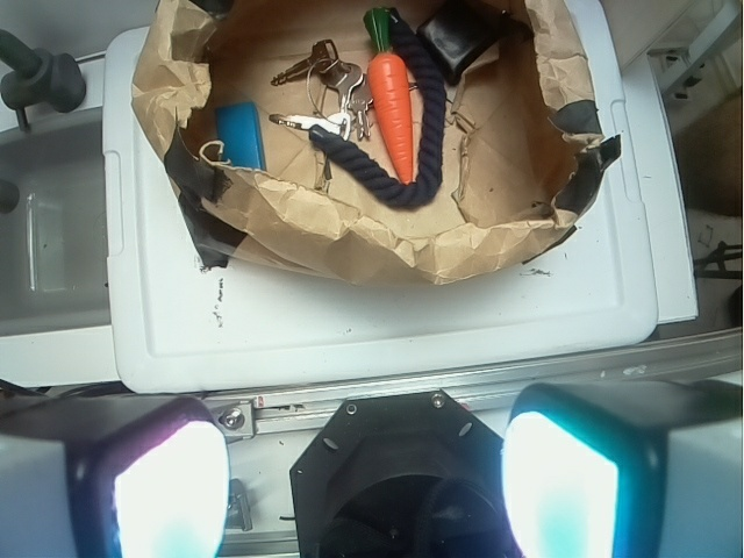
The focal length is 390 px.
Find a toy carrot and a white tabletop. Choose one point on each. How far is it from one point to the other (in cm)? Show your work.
Toy carrot: pixel (394, 101), depth ~ 26.8 cm
White tabletop: pixel (384, 320), depth ~ 28.6 cm
Gap across the image ~ 15.6 cm
Depth gap = 28.6 - 26.8 = 1.8 cm
Distance = sqrt(gap across the image**2 + depth gap**2) = sqrt(15.6**2 + 1.8**2) = 15.7 cm
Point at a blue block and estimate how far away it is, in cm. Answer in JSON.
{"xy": [242, 136], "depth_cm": 27.8}
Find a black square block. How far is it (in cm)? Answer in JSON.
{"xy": [460, 40], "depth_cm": 26.7}
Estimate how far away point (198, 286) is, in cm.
28.9
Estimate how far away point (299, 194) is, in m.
0.19
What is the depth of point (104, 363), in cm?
28.9
